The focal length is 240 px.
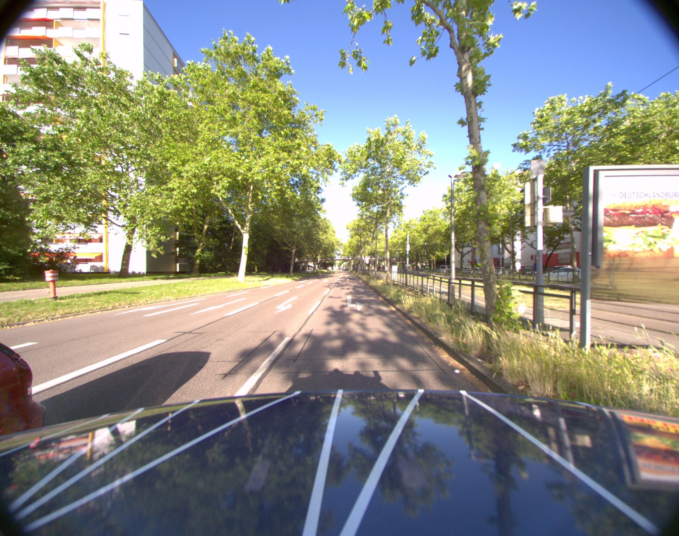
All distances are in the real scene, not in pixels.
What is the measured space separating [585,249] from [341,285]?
1934cm

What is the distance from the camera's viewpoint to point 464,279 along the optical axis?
2429 centimetres

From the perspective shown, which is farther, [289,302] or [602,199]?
[289,302]

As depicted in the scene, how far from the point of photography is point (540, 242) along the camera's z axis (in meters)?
5.48

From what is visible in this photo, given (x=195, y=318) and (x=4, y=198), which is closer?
(x=195, y=318)

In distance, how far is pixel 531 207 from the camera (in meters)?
5.70

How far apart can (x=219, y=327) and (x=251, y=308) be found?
344 cm

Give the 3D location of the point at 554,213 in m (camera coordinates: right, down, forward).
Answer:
(4.79, -1.28, 5.36)

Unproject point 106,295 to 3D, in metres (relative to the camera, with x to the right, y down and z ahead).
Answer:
(-11.75, 1.26, 11.94)

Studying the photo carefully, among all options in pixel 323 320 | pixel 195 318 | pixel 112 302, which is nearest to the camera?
pixel 323 320

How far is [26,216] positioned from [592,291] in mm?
24965

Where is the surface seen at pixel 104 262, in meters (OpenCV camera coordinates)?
(-33.60, -1.13, 33.87)

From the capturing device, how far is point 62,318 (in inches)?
331

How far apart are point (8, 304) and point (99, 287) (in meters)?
5.92

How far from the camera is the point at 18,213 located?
14.1 meters

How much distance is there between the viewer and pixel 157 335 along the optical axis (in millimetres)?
6541

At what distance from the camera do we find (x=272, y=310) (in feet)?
32.9

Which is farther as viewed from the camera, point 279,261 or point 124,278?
point 279,261

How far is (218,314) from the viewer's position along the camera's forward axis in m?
9.38

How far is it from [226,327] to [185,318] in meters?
2.69

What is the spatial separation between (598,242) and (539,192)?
293cm

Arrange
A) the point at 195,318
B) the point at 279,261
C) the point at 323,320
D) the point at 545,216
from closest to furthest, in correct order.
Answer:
the point at 545,216, the point at 323,320, the point at 195,318, the point at 279,261

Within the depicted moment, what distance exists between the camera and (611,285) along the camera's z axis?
3.19 m
